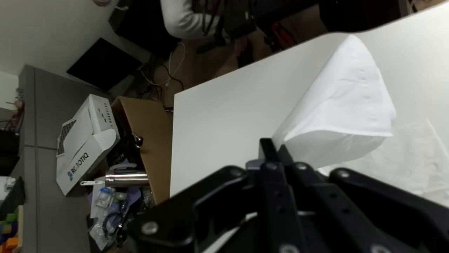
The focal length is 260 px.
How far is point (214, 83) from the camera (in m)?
0.705
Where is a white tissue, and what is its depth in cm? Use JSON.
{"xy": [335, 127], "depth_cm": 16.2}
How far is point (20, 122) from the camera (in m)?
1.638
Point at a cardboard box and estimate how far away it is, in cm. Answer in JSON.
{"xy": [89, 136], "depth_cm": 131.5}
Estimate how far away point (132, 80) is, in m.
2.366
